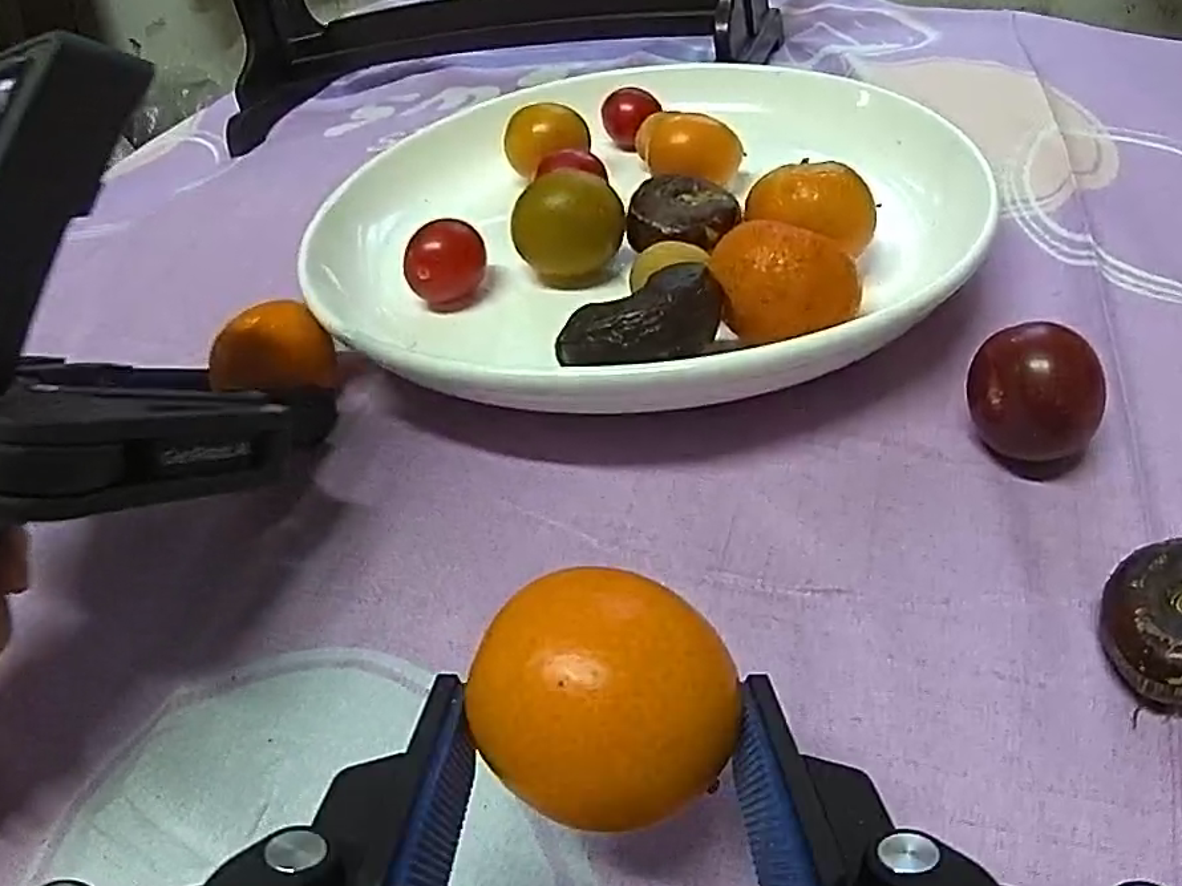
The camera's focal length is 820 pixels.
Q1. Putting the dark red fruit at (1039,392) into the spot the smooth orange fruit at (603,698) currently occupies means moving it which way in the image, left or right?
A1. left

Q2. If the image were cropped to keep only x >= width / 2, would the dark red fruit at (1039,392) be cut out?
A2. no

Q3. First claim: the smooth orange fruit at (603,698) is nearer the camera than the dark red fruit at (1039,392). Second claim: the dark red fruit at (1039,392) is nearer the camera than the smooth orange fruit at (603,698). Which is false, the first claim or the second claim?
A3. the second claim

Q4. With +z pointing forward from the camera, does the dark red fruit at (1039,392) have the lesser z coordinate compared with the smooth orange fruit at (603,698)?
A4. no

